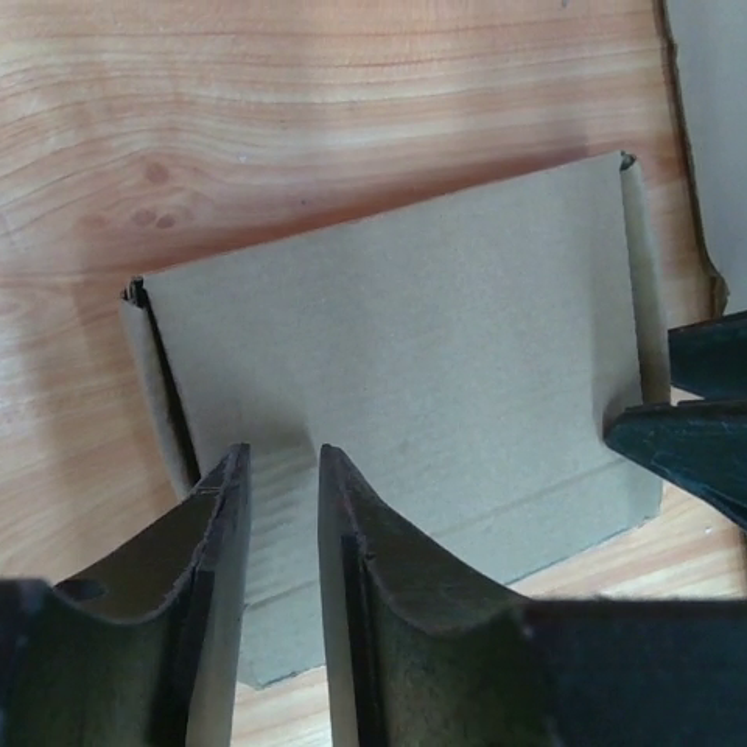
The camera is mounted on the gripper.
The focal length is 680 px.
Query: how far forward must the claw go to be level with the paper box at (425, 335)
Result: 2.9 centimetres
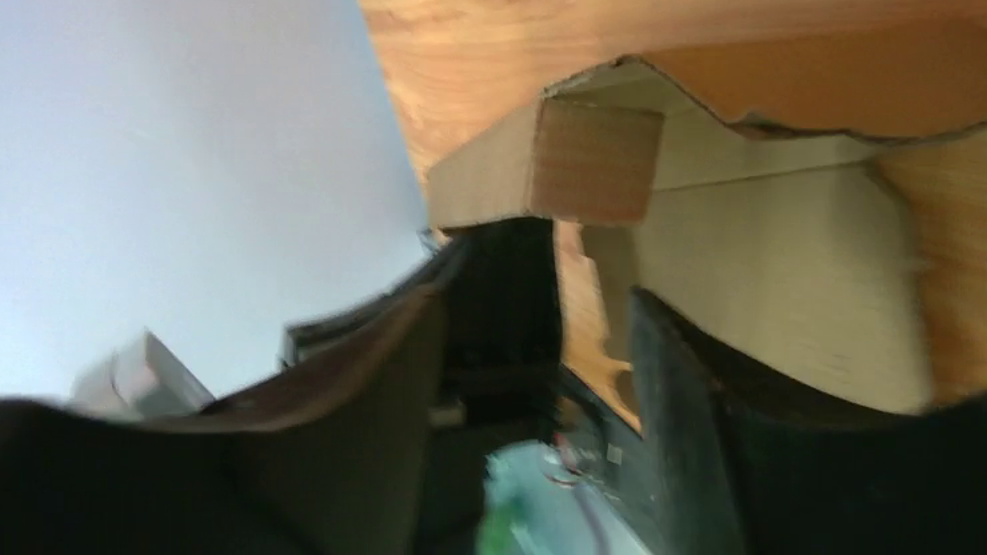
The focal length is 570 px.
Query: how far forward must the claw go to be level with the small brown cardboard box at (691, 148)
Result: 7.0 centimetres
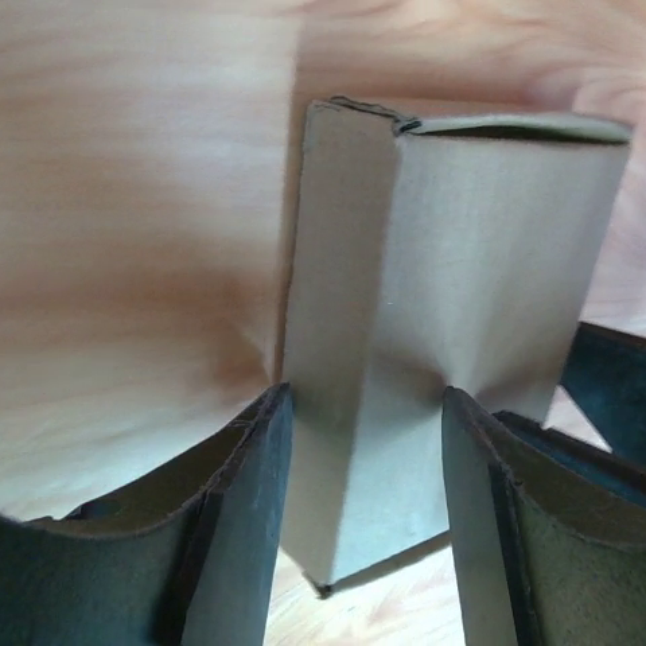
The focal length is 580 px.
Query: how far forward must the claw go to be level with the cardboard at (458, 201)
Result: 2.0 centimetres
